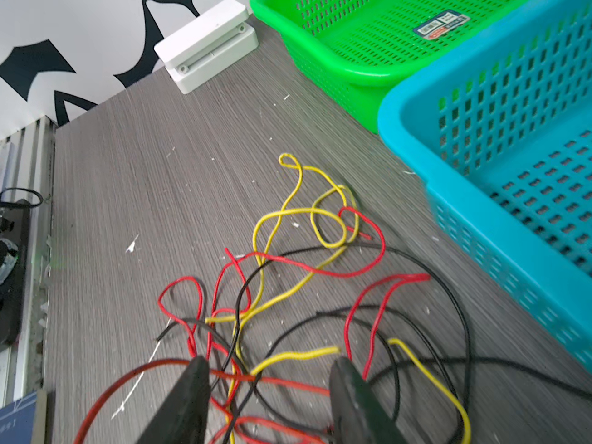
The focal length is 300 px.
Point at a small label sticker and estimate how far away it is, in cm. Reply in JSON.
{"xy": [446, 20], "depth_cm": 35.9}
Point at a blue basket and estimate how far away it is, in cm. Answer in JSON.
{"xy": [558, 132], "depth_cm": 24.3}
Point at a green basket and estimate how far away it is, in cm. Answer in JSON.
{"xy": [352, 2], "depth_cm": 40.4}
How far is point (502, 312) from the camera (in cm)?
19.5
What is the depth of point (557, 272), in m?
0.109
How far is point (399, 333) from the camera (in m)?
0.206
